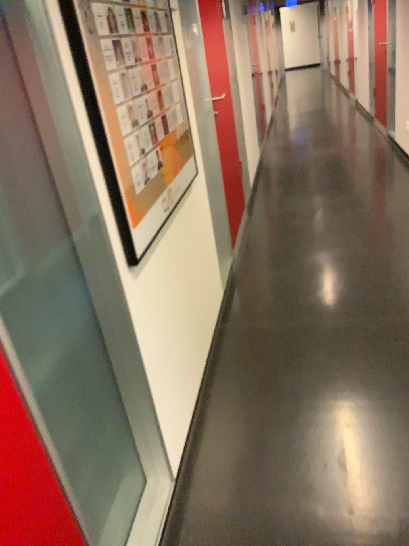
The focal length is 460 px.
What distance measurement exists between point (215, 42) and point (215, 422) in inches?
88.1

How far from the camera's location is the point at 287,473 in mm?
1557

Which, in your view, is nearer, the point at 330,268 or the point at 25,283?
the point at 25,283

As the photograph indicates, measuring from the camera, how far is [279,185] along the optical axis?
178 inches

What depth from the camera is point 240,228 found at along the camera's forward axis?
358 centimetres

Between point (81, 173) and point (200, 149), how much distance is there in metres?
1.35

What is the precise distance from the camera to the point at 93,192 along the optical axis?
3.56 feet

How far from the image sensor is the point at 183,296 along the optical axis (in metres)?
1.80

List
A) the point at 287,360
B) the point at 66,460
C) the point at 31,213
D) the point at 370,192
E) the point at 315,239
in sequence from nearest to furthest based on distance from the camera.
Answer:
the point at 66,460, the point at 31,213, the point at 287,360, the point at 315,239, the point at 370,192

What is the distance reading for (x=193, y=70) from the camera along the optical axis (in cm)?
212

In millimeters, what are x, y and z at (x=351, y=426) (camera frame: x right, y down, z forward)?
(548, 590, 1700)

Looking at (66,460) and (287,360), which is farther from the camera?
(287,360)

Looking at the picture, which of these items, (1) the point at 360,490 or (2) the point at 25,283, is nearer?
(2) the point at 25,283

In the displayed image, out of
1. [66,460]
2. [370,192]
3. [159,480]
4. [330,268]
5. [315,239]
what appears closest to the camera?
[66,460]

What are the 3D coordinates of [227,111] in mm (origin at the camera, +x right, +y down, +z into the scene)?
(166, -1060, 3121)

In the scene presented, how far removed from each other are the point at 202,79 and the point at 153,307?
1.50 metres

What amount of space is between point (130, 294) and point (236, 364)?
104 centimetres

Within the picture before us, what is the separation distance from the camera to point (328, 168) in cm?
481

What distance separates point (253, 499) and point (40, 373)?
36.7 inches

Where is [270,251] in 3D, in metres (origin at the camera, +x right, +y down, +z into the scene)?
(0.47, -0.11, 3.20)

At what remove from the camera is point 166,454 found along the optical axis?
1512 millimetres

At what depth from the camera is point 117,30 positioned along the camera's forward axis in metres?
1.20

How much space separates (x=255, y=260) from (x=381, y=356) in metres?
1.24
